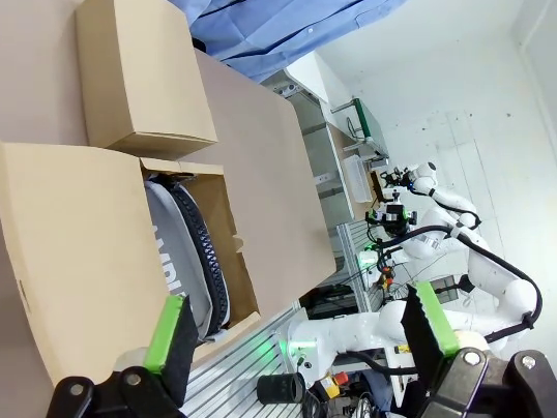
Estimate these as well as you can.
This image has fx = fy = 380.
1. Locate the grey zip pouch and estimate the distance from the camera (millimeters).
(170,260), 431 millimeters
2. I need to know: is pixel (309,184) nearer the camera than pixel (544,232) is? (Y/N)
Y
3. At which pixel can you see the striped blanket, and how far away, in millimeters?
no striped blanket in this image
